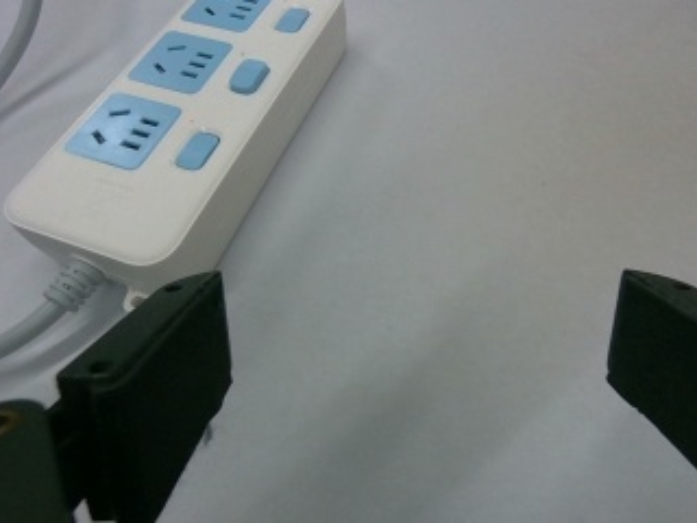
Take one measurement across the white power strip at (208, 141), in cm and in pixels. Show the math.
Physical size: about 7.6 cm
Endpoints: (127, 68), (259, 188)
Apparent size = sqrt((259 - 127)^2 + (188 - 68)^2) = 178 px
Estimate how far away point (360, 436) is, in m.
0.151
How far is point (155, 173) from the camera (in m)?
0.171
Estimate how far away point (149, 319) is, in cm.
7.7
